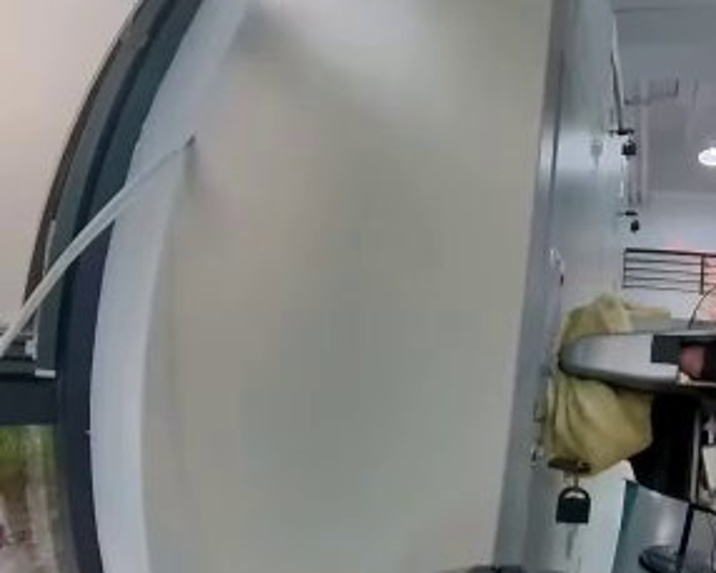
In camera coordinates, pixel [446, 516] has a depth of 16.7 centimetres.
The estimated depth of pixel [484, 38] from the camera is 23.3 centimetres.
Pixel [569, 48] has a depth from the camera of 25.1 centimetres.
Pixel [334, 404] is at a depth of 23.2 centimetres.
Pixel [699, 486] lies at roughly 14.3 centimetres from the camera.
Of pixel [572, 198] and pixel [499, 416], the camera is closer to pixel [499, 416].
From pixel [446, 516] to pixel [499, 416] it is 6.2 centimetres.
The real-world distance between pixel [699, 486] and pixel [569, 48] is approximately 33.1 centimetres.
